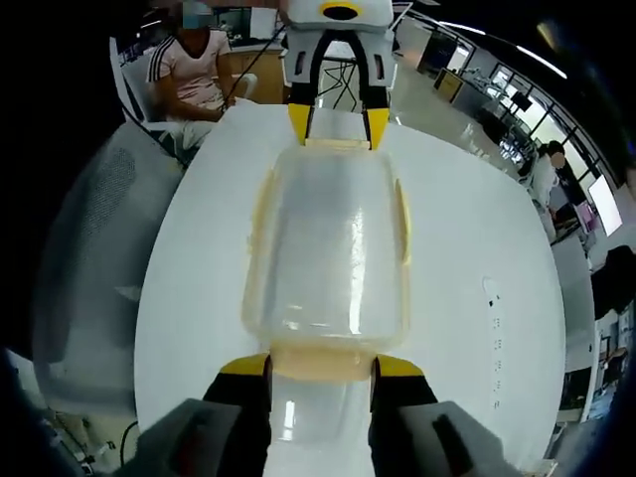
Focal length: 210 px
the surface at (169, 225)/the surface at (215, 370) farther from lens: the surface at (169, 225)
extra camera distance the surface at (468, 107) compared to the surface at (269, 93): 51.8 inches
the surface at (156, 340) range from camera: 7.9 inches
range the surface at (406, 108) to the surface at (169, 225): 109.4 inches
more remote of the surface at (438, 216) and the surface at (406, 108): the surface at (406, 108)
